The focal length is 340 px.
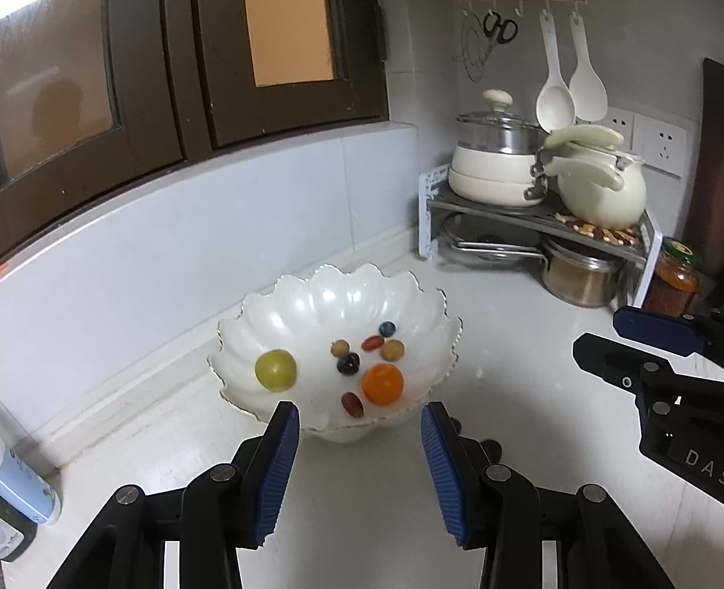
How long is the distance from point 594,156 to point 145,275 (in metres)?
0.624

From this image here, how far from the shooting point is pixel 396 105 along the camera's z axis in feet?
1.923

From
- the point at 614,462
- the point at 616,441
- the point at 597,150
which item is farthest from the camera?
the point at 597,150

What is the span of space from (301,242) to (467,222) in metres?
0.379

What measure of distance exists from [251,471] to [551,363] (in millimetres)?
416

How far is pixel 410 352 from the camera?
405 millimetres

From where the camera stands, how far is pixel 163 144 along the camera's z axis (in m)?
0.352

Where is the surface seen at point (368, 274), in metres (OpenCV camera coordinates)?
(0.009, -0.028, 0.481)

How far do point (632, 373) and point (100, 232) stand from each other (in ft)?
1.472

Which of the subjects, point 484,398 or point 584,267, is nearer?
point 484,398

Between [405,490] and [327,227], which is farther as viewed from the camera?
[327,227]

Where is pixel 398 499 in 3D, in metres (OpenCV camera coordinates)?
(0.034, 0.183, 0.261)

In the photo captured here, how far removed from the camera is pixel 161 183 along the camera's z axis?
33.8 centimetres

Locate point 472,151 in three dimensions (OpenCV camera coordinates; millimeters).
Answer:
(174, -231, 482)

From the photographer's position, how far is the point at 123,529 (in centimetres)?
4.7

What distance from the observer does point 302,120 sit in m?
0.486

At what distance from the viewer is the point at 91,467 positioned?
0.914ft

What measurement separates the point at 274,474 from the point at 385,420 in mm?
205

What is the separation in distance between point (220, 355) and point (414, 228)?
1.488ft

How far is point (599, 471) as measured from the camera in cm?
24.3

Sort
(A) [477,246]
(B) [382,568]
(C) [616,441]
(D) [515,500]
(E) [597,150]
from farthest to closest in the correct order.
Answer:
(A) [477,246] > (E) [597,150] > (C) [616,441] > (B) [382,568] > (D) [515,500]

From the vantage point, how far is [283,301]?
464mm
